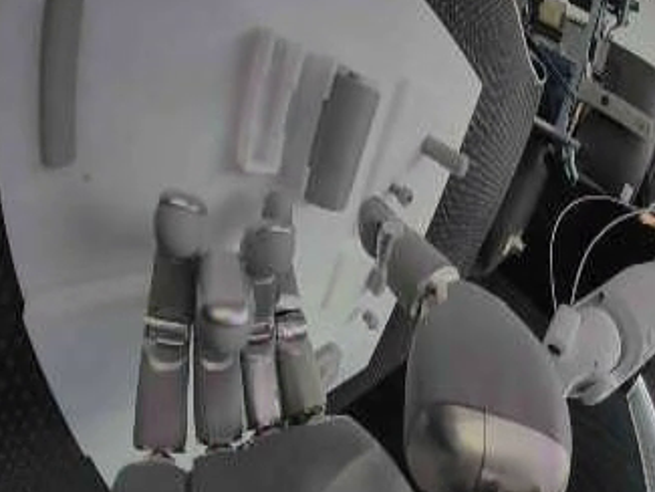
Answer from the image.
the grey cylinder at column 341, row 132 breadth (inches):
1
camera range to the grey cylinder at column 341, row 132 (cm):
13
